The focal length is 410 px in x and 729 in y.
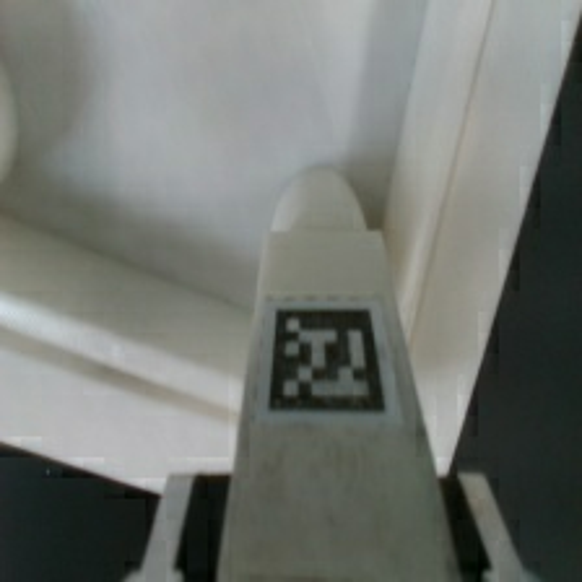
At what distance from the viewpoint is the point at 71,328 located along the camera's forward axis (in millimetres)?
120

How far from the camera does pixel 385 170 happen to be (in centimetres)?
13.2

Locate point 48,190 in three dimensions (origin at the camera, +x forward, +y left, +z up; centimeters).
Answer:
(13.5, 8.1, 1.8)

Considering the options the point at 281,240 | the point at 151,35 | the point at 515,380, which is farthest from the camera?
the point at 515,380

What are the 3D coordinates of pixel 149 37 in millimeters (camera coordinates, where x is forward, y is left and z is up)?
(123, 44, 42)

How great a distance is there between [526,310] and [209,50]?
0.120 metres

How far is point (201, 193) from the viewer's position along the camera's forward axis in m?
0.135

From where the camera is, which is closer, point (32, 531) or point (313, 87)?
point (313, 87)

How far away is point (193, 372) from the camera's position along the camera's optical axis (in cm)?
12.6

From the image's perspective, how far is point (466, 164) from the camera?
0.348ft

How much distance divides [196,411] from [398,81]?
8.4 centimetres

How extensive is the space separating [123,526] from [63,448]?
0.056 meters

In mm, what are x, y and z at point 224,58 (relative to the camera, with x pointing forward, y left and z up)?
(124, 21, 39)

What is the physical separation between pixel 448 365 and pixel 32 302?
0.122 m

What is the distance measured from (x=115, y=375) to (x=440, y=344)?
0.096 metres

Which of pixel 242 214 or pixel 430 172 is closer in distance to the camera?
pixel 430 172

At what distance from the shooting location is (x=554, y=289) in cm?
14.5

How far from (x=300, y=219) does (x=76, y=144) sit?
7.3cm

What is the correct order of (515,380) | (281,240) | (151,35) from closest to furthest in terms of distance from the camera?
(281,240)
(151,35)
(515,380)

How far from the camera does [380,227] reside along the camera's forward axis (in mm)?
137

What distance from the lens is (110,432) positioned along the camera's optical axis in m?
0.125

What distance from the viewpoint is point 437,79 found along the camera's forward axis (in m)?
0.105

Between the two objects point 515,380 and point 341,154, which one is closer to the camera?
point 341,154
